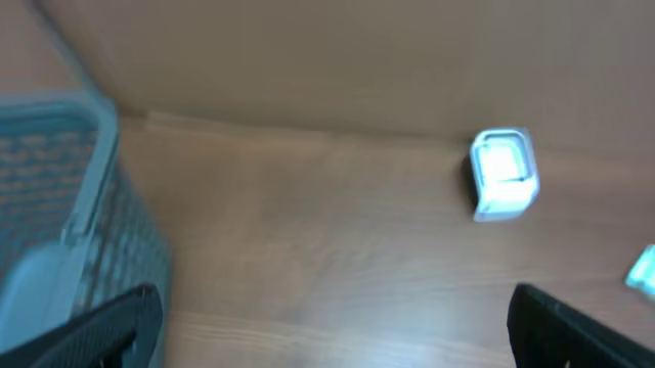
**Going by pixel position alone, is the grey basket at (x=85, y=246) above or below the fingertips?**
Above.

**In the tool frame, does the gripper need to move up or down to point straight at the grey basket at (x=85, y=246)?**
Down.

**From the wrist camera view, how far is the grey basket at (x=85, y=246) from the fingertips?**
0.248 m.

